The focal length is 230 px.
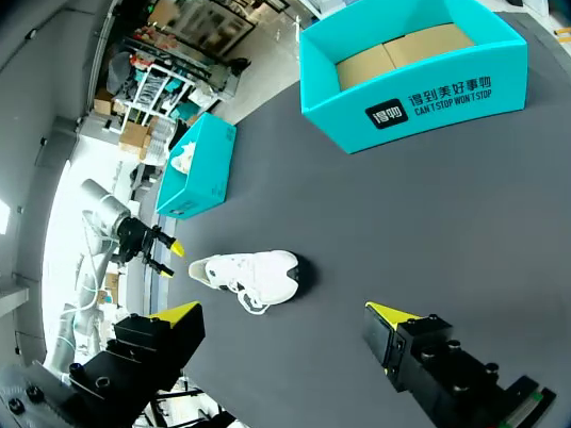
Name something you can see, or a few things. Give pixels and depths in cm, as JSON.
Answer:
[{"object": "shoe", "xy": [250, 276], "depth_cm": 40.0}]

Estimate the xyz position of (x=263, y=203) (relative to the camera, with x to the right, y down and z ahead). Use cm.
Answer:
(-5.4, -2.5, 54.9)

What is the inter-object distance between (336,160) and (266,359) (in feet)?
1.46

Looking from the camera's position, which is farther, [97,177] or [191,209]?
[97,177]

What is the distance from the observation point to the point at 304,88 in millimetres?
328

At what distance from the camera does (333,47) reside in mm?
431

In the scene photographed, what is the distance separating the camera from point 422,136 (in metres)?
0.31

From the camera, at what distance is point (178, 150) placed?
2.896 feet

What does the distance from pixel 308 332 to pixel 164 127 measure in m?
3.19

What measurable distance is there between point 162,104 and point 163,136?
4.250 ft

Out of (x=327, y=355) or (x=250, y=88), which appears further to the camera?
(x=250, y=88)

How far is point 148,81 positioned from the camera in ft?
8.55

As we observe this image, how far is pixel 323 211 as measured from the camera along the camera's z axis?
16.47 inches

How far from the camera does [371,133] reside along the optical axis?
338mm

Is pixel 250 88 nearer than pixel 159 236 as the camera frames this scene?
No

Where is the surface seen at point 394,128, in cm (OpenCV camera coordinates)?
(17.6, -14.1, 31.4)

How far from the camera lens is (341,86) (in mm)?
455

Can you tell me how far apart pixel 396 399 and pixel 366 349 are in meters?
0.10
